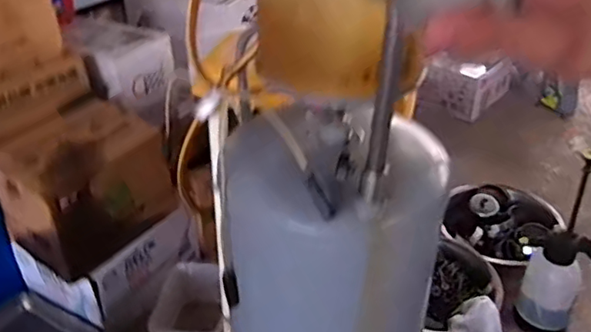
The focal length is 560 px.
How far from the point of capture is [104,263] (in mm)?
1327

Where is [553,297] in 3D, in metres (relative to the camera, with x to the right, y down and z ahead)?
(0.652, 0.329, 1.422)

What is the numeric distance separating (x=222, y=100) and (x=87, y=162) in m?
0.48

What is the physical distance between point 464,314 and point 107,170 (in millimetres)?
909

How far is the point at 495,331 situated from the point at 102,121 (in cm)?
106.9

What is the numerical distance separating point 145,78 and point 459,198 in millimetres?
1031

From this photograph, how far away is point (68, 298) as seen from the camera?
142.1 cm

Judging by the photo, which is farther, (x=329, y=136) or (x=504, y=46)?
(x=329, y=136)

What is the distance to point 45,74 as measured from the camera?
56.26 inches

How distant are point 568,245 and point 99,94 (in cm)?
127.3

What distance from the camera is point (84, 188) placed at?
4.020 ft

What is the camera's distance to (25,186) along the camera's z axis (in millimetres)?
1176

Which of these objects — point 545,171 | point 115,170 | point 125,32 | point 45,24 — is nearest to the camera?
point 115,170

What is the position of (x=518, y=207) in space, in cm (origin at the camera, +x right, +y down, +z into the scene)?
(69.8, 12.5, 174.7)

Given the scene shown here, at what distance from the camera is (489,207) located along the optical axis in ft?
5.82

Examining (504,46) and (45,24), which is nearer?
(504,46)

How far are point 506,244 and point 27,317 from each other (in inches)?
51.62

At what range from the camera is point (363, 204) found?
79.7cm

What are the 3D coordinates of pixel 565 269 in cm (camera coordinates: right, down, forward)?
(66.2, 25.0, 137.4)

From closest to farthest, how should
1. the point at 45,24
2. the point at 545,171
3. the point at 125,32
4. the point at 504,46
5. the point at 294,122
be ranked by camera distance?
the point at 504,46
the point at 294,122
the point at 45,24
the point at 125,32
the point at 545,171

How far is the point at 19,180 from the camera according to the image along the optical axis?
118.9 cm

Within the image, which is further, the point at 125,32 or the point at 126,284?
the point at 125,32

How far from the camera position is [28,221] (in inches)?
50.40
